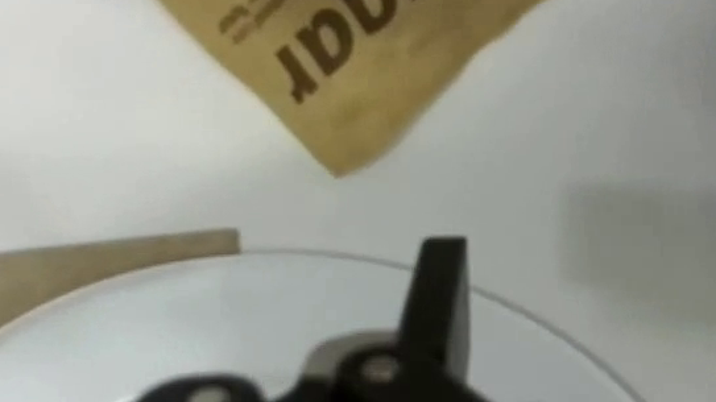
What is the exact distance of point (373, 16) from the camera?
176 millimetres

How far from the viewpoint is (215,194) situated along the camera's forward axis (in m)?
0.194

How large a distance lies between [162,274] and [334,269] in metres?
0.033

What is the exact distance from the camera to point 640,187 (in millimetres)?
182

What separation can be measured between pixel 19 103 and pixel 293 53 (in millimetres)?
52

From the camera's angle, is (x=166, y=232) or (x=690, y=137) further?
(x=166, y=232)

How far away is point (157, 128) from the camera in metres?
0.191

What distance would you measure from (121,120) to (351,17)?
0.048 meters

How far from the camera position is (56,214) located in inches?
7.85

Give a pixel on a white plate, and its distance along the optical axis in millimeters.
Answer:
(220,334), 201 millimeters

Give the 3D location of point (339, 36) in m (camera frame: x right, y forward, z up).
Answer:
(-0.003, 0.178, 0.030)

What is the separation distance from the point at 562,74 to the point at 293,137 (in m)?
0.052

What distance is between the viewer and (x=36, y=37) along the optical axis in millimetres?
187

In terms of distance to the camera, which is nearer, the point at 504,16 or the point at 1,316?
the point at 504,16

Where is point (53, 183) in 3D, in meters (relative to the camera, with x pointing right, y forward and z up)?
(-0.056, 0.197, 0.004)

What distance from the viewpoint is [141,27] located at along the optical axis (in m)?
0.184

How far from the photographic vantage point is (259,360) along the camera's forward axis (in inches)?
7.93
